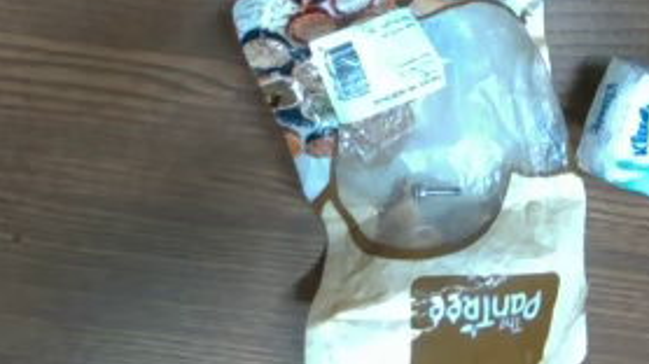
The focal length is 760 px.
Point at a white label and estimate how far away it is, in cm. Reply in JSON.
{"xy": [379, 61], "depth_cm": 31.6}
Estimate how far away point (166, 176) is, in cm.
36.5
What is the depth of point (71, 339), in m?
0.368
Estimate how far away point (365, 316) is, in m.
0.321
